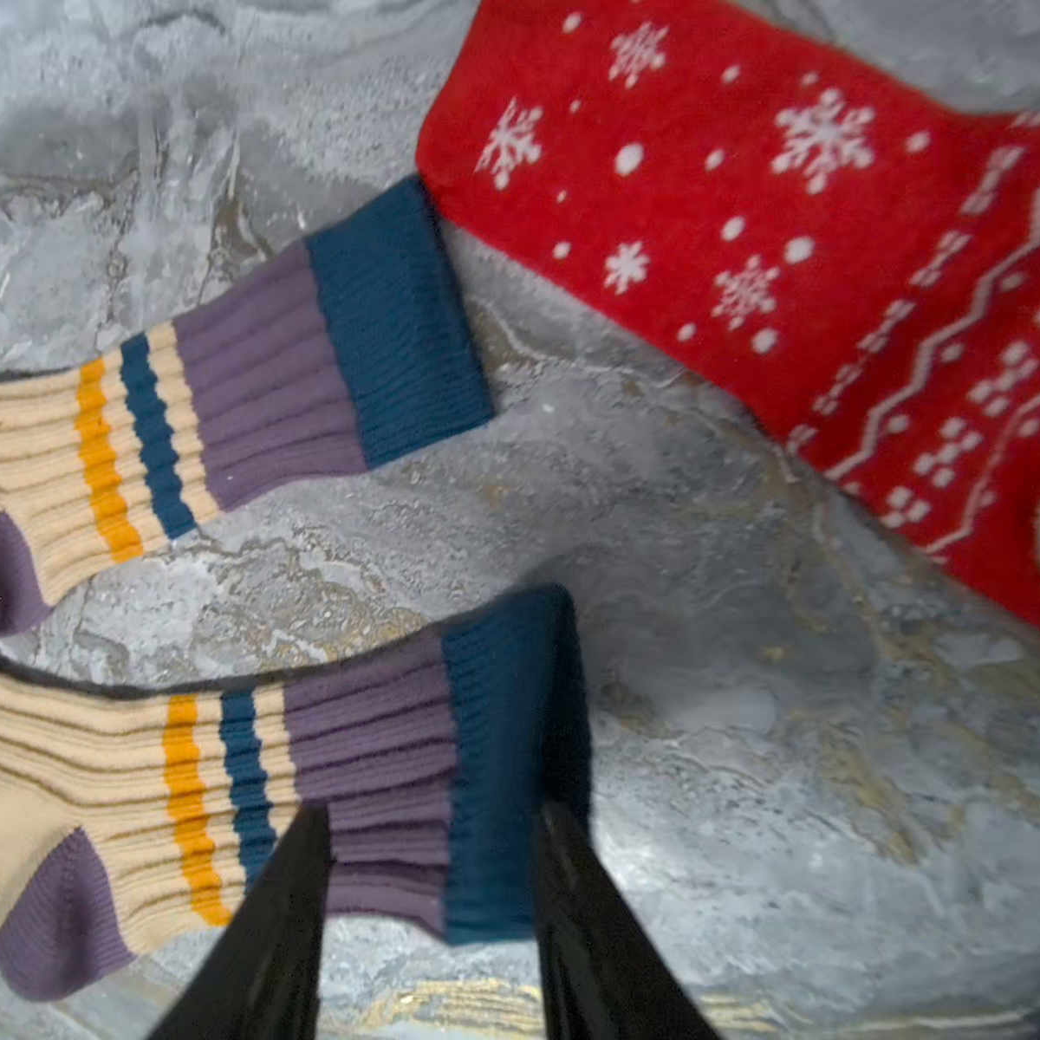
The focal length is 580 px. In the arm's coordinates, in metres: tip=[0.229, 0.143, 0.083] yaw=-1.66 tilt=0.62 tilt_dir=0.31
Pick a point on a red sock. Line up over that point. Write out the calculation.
Red sock: pixel (973, 301)
Where the gripper would land: (504, 745)
Gap right in the image ≈ 0.106 m
Gap up in the image ≈ 0.099 m
Image right, in the arm's axes = (cos(yaw), sin(yaw)) = (cos(-1.66), sin(-1.66)) = (-0.089, -0.996)
Image up, in the arm's axes = (-sin(yaw), cos(yaw)) = (0.996, -0.089)
Move = gap right × image right + gap up × image up = 0.106 × (-0.089, -0.996) + 0.099 × (0.996, -0.089) = (0.089, -0.114) m
Target = tip + move = (0.229, 0.143) + (0.089, -0.114) = (0.318, 0.029) m
Length of the move = √(0.089² + (-0.114)²) = 0.145 m
Already lined up (within 0.02 m)? 0.145 ≥ 0.02, so no
